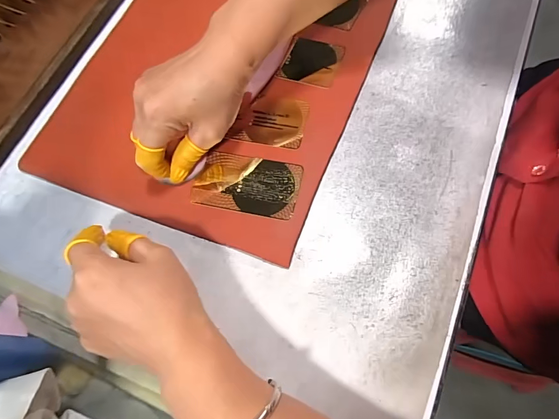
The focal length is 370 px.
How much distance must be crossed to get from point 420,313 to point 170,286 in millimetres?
169

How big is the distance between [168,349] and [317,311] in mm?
104

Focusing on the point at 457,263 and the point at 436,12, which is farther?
the point at 436,12

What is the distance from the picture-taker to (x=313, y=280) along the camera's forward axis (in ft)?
0.887

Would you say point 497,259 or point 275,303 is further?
point 497,259

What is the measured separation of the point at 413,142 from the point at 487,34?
0.140 m

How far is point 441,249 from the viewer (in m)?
0.266

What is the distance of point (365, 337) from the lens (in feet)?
0.826

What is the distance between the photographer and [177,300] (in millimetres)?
227

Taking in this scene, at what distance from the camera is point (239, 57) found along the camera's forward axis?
26.1 centimetres

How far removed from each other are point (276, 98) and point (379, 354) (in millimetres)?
223

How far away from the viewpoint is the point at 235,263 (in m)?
0.285

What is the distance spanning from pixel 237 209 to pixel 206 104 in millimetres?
83

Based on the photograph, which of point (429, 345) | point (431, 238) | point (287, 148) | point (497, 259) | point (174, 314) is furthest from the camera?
point (497, 259)

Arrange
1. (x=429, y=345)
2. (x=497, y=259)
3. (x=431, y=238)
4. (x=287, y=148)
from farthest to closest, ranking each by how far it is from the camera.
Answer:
(x=497, y=259)
(x=287, y=148)
(x=431, y=238)
(x=429, y=345)

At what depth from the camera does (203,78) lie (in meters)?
0.258

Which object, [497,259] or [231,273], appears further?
[497,259]

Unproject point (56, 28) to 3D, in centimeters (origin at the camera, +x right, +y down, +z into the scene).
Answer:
(-20.6, -16.8, 34.9)

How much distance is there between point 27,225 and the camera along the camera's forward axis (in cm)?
32.1

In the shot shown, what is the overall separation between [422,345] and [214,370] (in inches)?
5.44

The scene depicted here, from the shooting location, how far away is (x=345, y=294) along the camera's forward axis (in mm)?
265

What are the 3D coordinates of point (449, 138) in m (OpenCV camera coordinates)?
(0.141, -0.059, 0.298)

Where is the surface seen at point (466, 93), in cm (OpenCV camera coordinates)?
(16.3, -10.1, 31.3)
